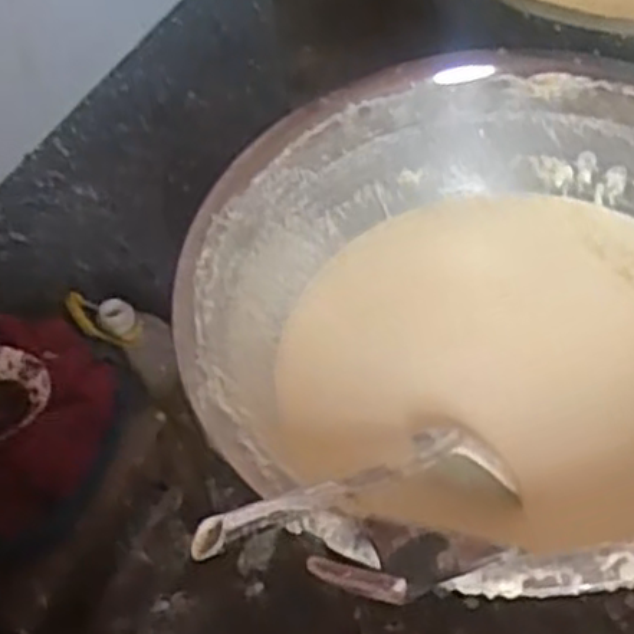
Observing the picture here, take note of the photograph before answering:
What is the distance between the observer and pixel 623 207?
38.50 inches

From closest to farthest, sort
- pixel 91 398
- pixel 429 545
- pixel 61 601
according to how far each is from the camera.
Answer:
pixel 429 545
pixel 91 398
pixel 61 601

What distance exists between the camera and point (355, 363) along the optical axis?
3.141ft

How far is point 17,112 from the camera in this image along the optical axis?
114.9 cm

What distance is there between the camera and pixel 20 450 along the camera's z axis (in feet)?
3.445

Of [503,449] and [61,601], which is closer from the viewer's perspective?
[503,449]

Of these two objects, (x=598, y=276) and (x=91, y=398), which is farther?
(x=91, y=398)

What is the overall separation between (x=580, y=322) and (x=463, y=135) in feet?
0.765

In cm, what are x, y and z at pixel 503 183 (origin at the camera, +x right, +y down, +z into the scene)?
(20.5, -14.7, 102.5)

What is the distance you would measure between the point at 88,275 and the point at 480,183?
2.175ft

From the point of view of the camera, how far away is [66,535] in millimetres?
1093

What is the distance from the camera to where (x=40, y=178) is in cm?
128.8

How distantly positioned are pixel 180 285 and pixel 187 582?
805 mm

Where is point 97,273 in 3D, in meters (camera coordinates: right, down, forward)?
(-0.322, -0.066, 1.454)

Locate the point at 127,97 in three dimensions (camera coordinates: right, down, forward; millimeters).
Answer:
(-273, -321, 1404)

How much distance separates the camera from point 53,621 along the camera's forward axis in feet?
4.363

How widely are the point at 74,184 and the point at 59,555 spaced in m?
0.516

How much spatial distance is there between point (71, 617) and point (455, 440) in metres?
0.769

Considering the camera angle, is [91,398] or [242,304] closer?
[242,304]

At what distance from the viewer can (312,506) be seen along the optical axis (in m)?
0.647

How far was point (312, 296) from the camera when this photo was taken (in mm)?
974

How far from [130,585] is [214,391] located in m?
0.716

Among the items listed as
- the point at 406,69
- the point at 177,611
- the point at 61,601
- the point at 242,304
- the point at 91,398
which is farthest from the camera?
the point at 177,611
